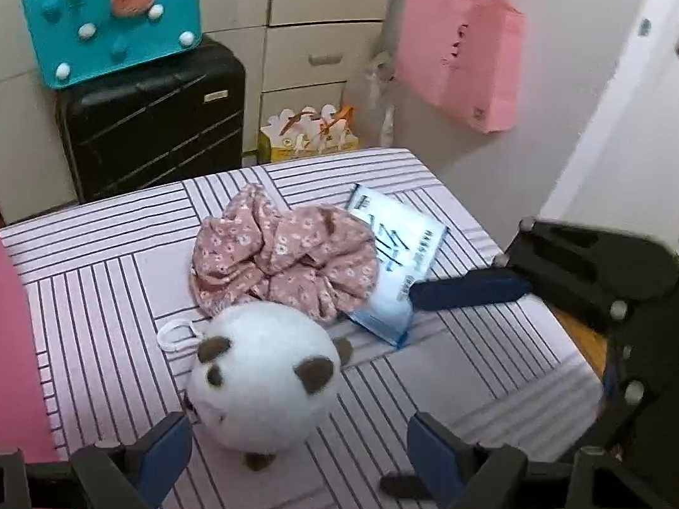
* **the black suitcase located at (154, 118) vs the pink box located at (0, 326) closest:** pink box
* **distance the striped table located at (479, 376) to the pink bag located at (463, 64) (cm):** 76
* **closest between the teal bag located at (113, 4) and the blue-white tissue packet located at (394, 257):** blue-white tissue packet
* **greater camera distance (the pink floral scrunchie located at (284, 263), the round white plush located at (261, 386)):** pink floral scrunchie
